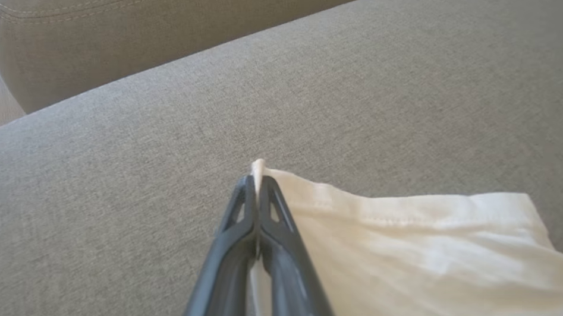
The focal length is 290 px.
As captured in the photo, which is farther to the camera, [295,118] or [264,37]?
[264,37]

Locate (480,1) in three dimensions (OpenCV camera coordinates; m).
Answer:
(0.142, -0.112, 0.214)

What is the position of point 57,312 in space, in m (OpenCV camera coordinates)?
(-0.083, 0.058, 0.098)

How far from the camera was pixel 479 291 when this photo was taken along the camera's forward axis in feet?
0.379

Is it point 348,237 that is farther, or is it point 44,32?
point 44,32

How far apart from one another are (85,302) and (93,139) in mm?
75

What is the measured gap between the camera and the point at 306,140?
0.142 m

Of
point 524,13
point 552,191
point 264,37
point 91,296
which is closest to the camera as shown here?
point 91,296

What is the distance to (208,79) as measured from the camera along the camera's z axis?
0.524ft

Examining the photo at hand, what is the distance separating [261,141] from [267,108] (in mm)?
21

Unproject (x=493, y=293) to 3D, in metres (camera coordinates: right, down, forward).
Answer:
(0.081, 0.052, 0.115)

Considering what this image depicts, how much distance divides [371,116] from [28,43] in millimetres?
291

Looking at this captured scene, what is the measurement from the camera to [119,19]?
0.809 ft

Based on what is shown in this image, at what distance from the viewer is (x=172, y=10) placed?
26.3 centimetres

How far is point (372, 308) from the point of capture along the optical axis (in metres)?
0.113

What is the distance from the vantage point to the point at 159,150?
0.133m

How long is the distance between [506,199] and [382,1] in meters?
0.154

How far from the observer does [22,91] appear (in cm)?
24.9

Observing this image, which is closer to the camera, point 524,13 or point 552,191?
point 552,191

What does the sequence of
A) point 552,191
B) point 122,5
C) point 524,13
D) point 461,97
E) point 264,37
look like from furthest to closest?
1. point 122,5
2. point 524,13
3. point 264,37
4. point 461,97
5. point 552,191

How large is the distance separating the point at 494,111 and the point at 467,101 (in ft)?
0.047

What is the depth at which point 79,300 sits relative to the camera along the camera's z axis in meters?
0.101

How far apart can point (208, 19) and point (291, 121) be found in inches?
7.64
